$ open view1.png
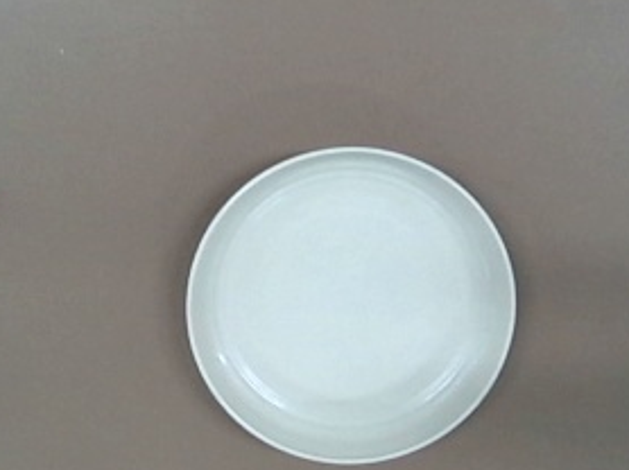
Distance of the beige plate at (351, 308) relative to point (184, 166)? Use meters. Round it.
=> I get 0.14 m.
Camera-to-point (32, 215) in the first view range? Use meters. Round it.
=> About 0.54 m from the camera.
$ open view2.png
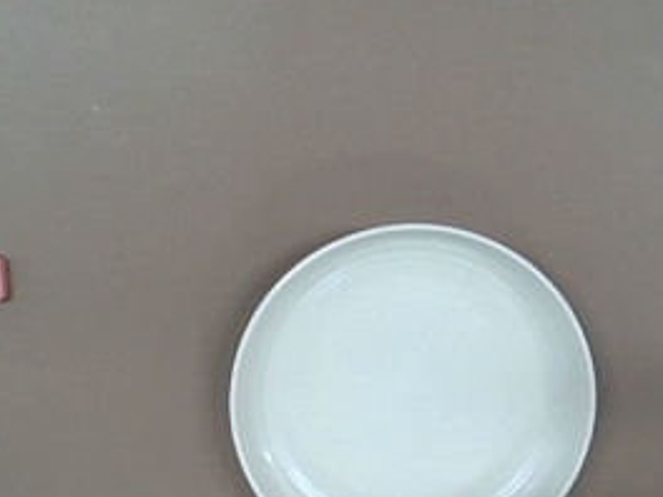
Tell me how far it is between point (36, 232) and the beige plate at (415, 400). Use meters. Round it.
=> About 0.23 m.
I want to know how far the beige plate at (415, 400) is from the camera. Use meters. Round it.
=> Somewhere near 0.54 m.
